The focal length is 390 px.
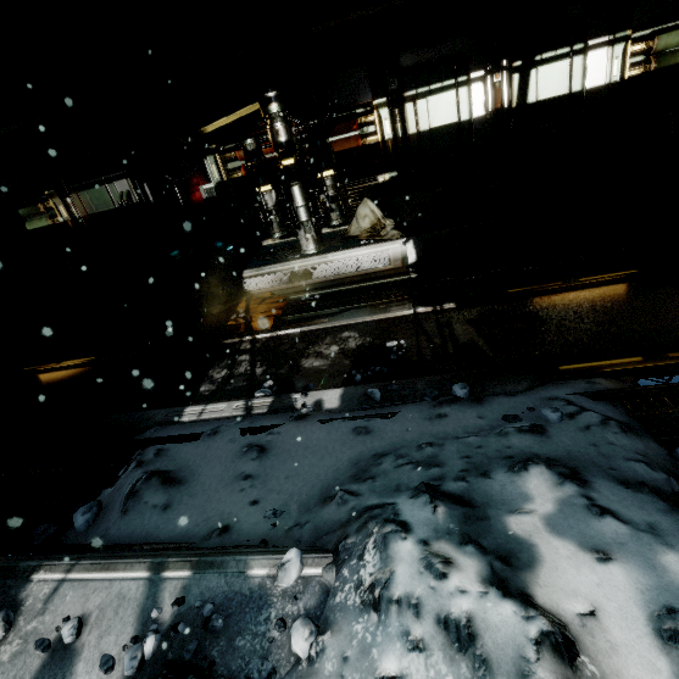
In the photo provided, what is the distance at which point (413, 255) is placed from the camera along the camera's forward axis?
6.19 metres

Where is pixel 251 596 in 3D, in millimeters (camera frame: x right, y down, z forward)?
(-365, 1071, 1586)

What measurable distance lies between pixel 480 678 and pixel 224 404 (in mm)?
3183

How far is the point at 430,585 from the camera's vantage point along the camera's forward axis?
1200 mm

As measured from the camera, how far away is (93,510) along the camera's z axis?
282cm

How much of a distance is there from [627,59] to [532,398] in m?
6.79

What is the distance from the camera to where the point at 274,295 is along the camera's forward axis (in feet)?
21.0

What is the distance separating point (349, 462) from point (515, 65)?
7247 millimetres

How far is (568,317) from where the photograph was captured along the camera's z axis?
12.6 feet

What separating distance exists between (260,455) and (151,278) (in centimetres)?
654

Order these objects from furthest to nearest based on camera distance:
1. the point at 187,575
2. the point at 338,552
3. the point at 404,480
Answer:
1. the point at 404,480
2. the point at 187,575
3. the point at 338,552

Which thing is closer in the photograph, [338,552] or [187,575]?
[338,552]

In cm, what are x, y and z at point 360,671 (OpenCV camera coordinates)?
(6, 102, 116)

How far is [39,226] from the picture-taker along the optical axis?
9.12m

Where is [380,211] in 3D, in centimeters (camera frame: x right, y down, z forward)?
(76, -234, 725)

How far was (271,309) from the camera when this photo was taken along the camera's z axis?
5.81 metres

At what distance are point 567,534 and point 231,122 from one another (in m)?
7.84

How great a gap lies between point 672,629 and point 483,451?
3.95 ft

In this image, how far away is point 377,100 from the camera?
7.06m

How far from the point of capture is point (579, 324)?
145 inches

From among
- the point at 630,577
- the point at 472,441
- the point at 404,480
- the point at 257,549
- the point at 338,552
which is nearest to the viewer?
the point at 630,577

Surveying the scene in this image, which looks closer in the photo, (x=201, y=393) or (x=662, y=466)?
(x=662, y=466)

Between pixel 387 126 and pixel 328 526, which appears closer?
pixel 328 526
